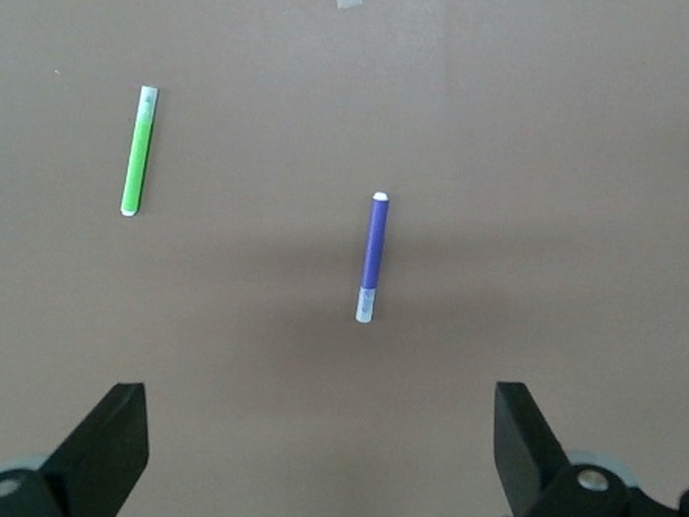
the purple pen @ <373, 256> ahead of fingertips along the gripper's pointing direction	0.41 m
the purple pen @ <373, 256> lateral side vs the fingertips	right
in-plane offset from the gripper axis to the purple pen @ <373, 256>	0.02 m right, then 0.05 m down
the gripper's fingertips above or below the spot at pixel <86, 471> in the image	above
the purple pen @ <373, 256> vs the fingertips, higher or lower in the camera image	higher
